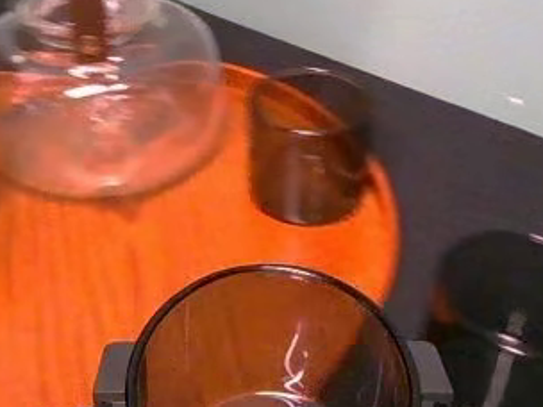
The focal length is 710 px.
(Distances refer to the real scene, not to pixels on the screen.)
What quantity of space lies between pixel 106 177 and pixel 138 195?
31 mm

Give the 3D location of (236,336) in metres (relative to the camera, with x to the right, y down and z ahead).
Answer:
(-0.010, 0.036, 0.196)

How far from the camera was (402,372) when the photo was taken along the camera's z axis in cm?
17.5

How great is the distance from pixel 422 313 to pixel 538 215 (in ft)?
0.348

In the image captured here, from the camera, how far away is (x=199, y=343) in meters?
0.191

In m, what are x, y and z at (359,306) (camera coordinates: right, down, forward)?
(0.023, 0.026, 0.186)

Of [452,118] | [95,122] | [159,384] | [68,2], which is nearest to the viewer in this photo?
[159,384]

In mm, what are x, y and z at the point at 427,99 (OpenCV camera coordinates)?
(107, -72, 485)

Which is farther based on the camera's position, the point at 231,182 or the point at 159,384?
the point at 231,182

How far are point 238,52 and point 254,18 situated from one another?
5.3 centimetres

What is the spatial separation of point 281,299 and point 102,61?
0.186m

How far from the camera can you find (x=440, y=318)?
10.38 inches

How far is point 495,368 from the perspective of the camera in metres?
0.247

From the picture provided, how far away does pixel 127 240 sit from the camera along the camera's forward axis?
0.356m

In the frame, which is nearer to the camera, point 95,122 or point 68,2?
point 68,2

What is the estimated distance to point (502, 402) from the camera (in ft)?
0.832

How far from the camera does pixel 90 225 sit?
364 mm

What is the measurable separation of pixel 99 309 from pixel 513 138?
0.278 m

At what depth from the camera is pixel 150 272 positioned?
338mm

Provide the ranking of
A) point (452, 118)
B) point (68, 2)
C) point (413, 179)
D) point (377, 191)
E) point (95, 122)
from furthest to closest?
point (452, 118) → point (413, 179) → point (377, 191) → point (95, 122) → point (68, 2)

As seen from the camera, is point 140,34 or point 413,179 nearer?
point 140,34

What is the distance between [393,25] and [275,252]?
0.725 ft

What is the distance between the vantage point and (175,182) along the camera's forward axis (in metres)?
0.393
